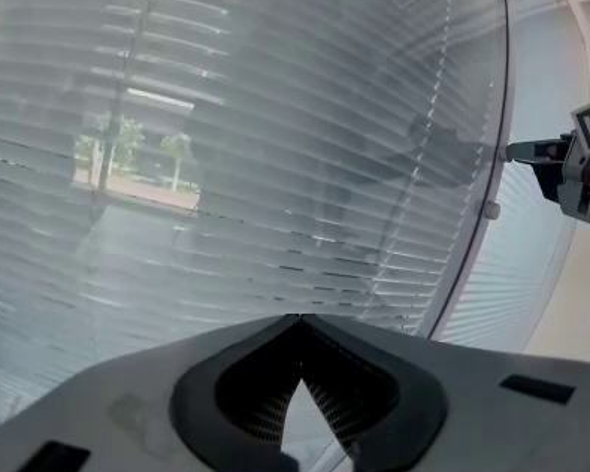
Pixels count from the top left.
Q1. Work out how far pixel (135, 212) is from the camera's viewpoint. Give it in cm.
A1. about 19.8 centimeters

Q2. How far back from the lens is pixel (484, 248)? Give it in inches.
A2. about 15.9 inches

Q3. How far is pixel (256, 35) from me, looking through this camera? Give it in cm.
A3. about 17.7 centimeters

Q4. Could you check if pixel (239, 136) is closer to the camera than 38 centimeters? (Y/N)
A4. Y

